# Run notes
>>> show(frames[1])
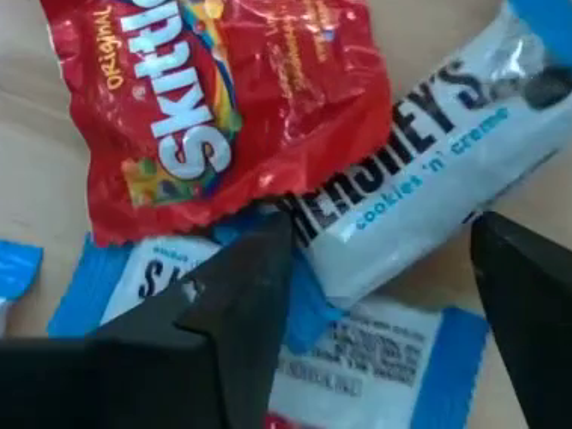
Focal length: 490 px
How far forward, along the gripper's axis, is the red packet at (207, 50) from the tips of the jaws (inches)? 0.5 inches
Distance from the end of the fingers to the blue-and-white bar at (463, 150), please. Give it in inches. 1.0 inches
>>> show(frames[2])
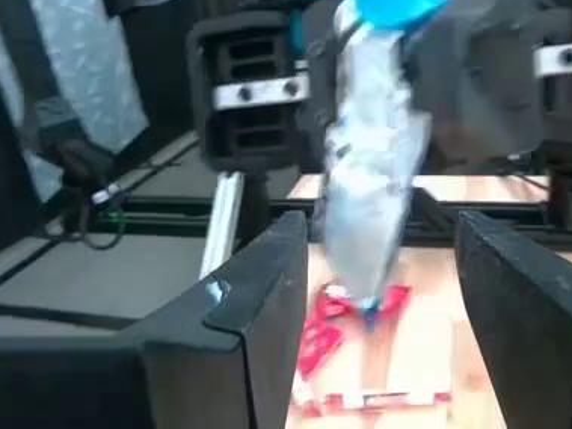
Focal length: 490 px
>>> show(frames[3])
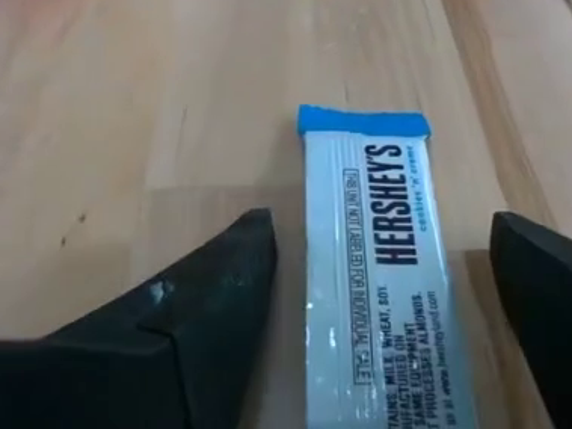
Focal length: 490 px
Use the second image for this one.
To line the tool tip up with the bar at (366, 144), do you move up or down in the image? Up
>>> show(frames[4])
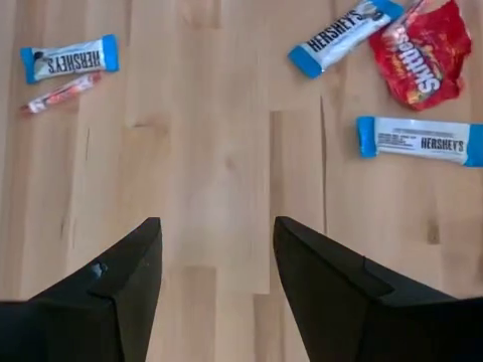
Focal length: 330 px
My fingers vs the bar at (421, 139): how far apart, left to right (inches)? 6.6 inches to the right
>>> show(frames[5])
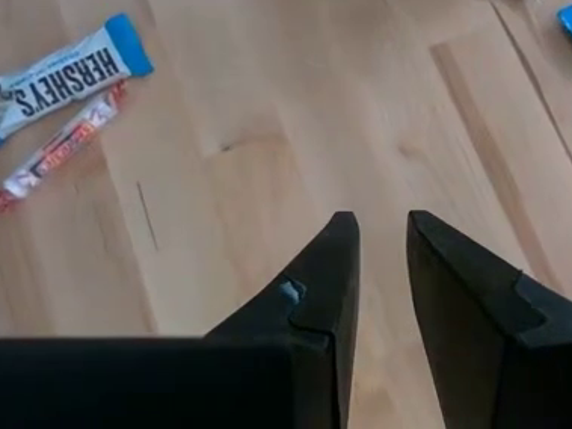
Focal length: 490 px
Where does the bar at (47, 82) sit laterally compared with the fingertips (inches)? 6.3 inches to the left
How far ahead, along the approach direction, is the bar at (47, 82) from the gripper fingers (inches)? 5.6 inches
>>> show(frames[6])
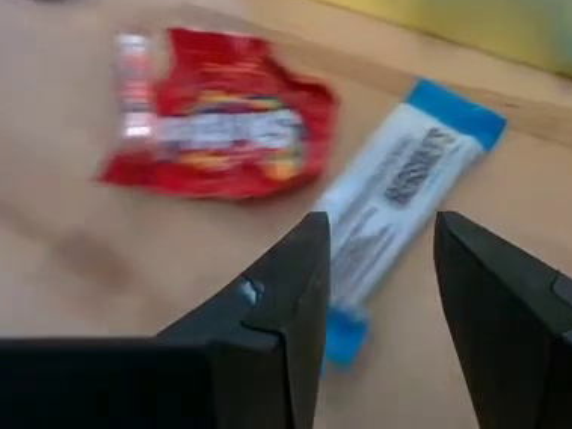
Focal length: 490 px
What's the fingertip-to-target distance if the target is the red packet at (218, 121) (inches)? 3.6 inches
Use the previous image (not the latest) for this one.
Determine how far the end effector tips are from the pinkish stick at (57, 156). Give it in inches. 7.9 inches
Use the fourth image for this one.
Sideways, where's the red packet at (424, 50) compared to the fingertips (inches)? 7.0 inches to the right
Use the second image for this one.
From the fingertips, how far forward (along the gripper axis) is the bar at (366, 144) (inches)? 0.2 inches
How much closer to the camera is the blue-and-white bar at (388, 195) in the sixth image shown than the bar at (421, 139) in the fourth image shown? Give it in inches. 4.3 inches
